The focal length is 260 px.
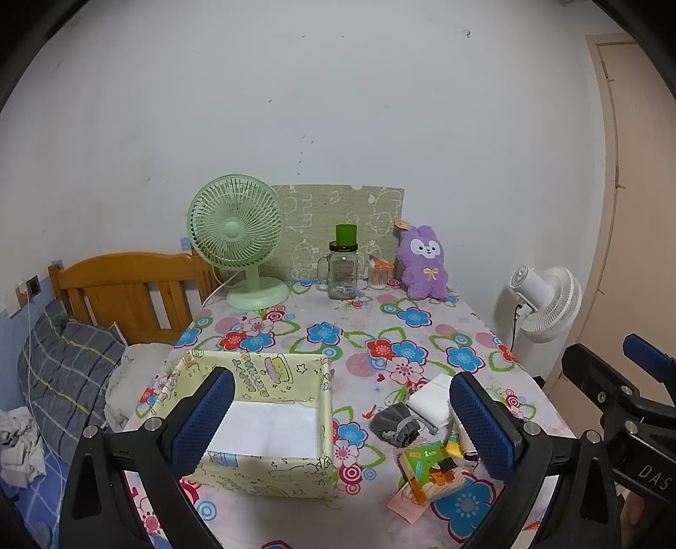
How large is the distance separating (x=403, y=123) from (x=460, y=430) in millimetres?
740

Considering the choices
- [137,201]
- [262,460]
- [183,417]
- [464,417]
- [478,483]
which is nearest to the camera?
[183,417]

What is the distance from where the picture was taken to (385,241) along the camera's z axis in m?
0.761

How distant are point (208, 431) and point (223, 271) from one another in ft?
2.488

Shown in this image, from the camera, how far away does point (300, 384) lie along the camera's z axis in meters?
0.324

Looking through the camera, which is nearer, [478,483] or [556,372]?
[478,483]

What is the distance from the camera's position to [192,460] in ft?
0.209

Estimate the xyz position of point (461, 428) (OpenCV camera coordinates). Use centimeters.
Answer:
(15.0, 16.6, 26.8)

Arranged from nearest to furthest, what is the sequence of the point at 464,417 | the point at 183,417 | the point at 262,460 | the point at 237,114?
the point at 183,417 → the point at 464,417 → the point at 262,460 → the point at 237,114

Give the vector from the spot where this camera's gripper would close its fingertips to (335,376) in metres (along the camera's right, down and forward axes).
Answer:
(-0.008, 0.101, 0.285)

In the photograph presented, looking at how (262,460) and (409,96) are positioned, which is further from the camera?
(409,96)

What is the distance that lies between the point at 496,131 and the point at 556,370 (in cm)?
126.2

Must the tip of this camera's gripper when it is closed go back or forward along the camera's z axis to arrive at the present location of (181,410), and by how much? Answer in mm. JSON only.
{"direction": "back", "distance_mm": 57}

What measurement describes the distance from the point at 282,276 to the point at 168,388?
0.566 meters

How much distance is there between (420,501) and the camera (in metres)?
0.202

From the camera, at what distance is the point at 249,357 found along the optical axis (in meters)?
0.309

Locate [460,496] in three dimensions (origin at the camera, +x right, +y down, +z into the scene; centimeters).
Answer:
(14.1, 23.7, 21.1)

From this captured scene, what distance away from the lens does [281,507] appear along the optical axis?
21.0 centimetres

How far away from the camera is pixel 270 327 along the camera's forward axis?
0.544 m

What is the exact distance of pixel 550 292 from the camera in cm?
66.3

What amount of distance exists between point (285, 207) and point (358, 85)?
420mm

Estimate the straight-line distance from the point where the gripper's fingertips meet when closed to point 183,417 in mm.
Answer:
81

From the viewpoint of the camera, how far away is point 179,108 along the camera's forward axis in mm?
509

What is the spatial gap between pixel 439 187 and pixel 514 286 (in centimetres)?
40.7

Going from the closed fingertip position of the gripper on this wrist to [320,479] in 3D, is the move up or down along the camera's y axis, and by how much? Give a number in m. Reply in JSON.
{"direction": "down", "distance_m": 0.135}

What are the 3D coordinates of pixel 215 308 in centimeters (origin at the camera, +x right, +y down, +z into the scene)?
(-32.0, 3.3, 61.4)

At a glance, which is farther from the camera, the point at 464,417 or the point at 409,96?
the point at 409,96
